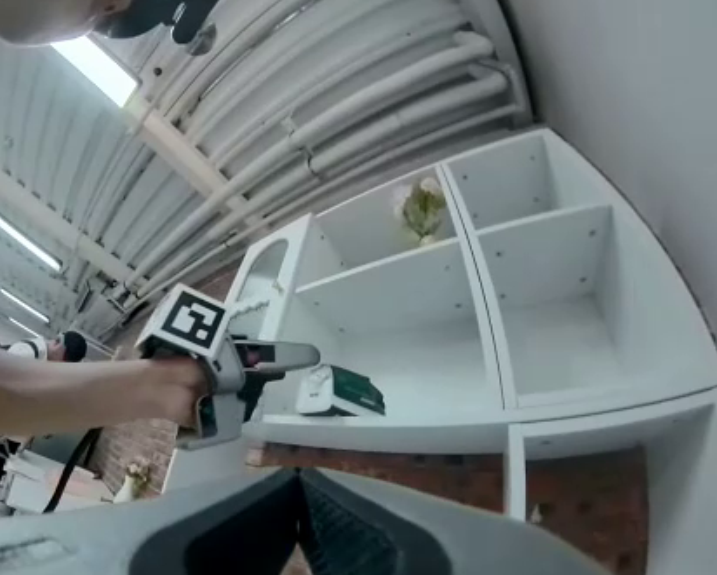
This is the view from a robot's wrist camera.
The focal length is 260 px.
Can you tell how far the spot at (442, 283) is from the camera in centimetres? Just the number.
60.1
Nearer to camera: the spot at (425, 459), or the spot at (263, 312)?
spot at (425, 459)
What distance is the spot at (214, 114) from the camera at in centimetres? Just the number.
156.7
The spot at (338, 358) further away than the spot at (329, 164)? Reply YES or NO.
NO
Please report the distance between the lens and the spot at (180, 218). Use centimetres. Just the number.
224.3
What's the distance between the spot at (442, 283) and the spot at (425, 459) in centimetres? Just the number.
41.4
